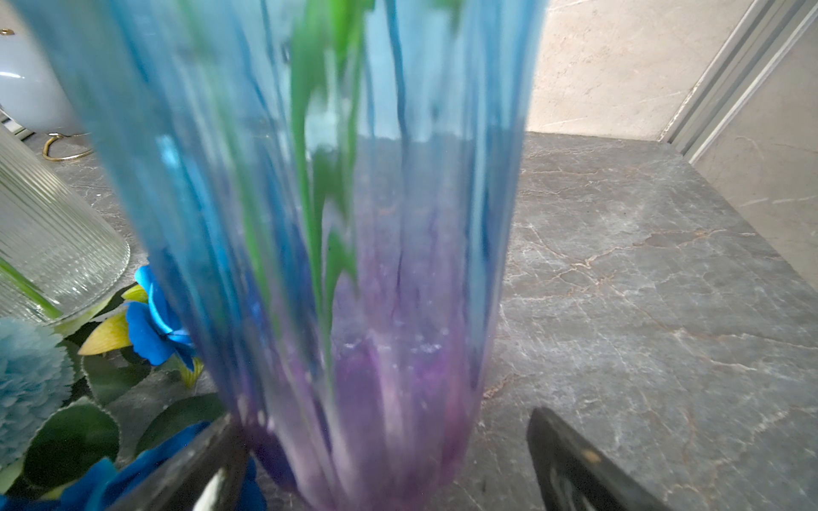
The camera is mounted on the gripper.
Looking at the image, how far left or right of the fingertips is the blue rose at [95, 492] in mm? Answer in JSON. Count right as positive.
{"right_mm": -98}
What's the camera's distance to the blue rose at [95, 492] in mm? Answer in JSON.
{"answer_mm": 93}
